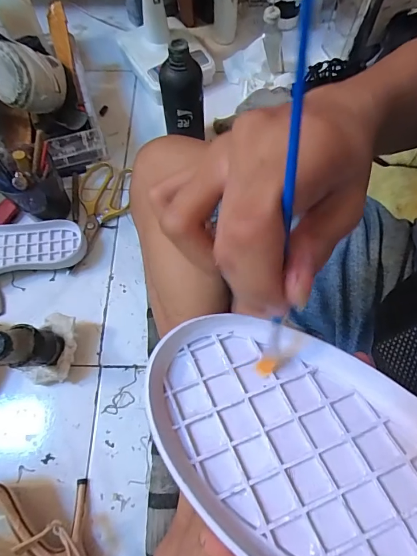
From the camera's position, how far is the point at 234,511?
0.528 ft

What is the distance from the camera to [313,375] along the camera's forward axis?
19.0 cm

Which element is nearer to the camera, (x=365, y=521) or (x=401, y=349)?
(x=365, y=521)

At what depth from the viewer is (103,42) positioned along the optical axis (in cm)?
74.6

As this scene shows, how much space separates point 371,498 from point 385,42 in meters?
0.768

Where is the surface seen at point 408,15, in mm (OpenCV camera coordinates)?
(343, -449, 597)

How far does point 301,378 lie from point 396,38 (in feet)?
2.374

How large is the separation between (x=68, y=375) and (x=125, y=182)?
13.17 inches

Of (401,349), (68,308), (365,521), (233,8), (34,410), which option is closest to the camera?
(365,521)

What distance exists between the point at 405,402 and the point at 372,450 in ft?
0.089

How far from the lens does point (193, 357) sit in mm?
196

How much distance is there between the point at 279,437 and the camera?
17.3 centimetres

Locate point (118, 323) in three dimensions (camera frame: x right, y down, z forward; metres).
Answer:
(-0.132, 0.066, 0.527)

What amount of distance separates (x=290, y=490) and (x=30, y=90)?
55.8 cm

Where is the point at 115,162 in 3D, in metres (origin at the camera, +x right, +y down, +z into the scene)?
(-0.170, -0.210, 0.649)

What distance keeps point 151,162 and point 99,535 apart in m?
0.459

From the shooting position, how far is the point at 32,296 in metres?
0.543

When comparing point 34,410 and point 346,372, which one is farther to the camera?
point 34,410

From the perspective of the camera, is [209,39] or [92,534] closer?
[92,534]

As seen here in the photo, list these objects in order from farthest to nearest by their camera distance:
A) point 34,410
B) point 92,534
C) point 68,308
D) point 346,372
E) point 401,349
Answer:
point 68,308 > point 34,410 > point 92,534 > point 401,349 > point 346,372

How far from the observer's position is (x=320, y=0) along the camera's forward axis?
0.775 meters

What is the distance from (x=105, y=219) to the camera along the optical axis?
0.579 metres

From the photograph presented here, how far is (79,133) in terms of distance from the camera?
1.774 ft
